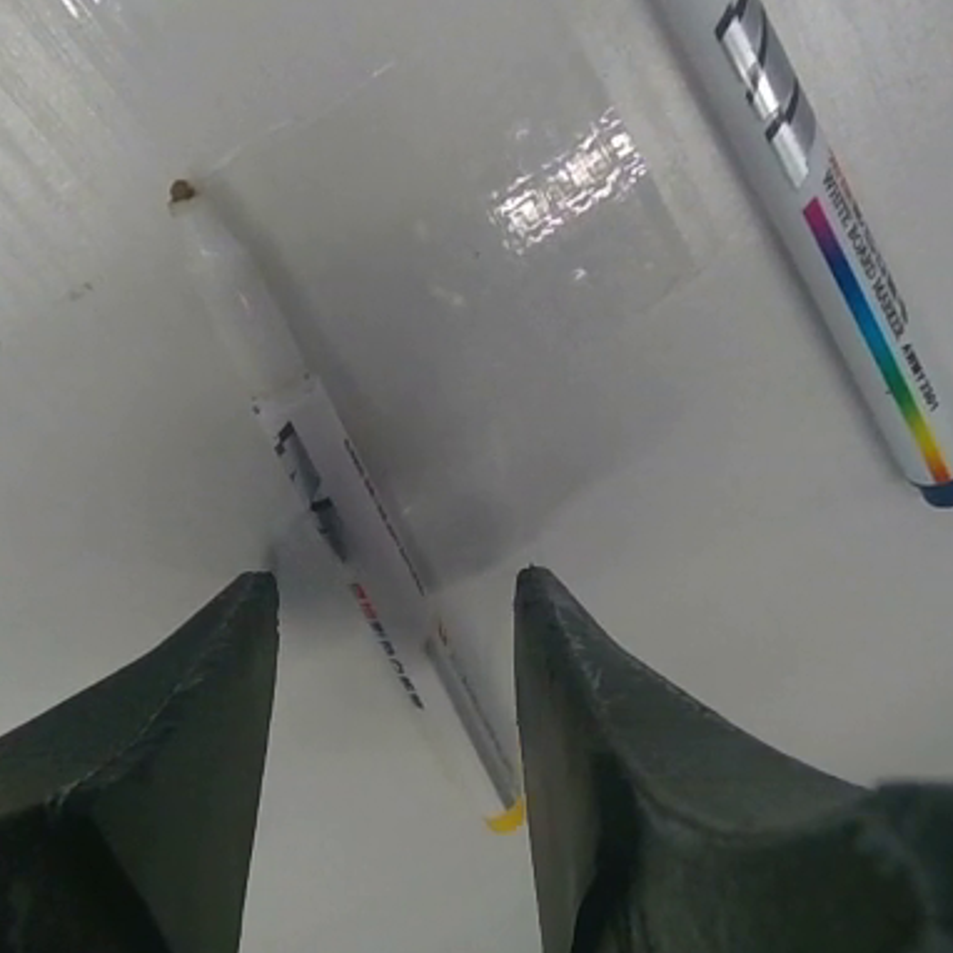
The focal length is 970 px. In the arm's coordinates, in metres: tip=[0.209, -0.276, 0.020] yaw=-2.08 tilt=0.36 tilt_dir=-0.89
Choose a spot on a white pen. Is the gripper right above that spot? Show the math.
White pen: at (295, 410)
Going straight down, the gripper lands at: (394, 581)
Gap right in the image: about -0.013 m
Gap up in the image: about 0.031 m
Image right, in the arm's axes = (cos(yaw), sin(yaw)) = (cos(-2.08), sin(-2.08)) = (-0.487, -0.873)
Image up, in the arm's axes = (-sin(yaw), cos(yaw)) = (0.873, -0.487)
Move = gap right * image right + gap up * image up = -0.013 * (-0.487, -0.873) + 0.031 * (0.873, -0.487) = (0.033, -0.004) m
Target = tip + move = (0.209, -0.276) + (0.033, -0.004) = (0.242, -0.280) m
Length of the move = sqrt(0.033^2 + (-0.004)^2) = 0.033 m
Lined up (within 0.02 m)? 0.033 >= 0.02, so no
